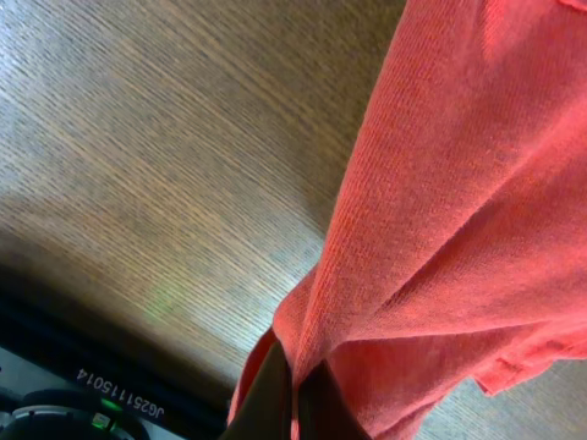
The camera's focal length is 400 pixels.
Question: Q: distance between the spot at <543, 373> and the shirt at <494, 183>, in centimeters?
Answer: It's about 12.3 centimeters.

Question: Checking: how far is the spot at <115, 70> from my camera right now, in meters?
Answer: 0.138 meters, roughly.

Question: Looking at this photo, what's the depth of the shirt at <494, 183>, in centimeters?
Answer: About 13.9 centimeters from the camera.

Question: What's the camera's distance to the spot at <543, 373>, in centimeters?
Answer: That's 19.9 centimeters.

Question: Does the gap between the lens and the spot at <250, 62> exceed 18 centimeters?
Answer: no

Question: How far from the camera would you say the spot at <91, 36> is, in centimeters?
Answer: The spot at <91, 36> sits about 13.2 centimeters away.

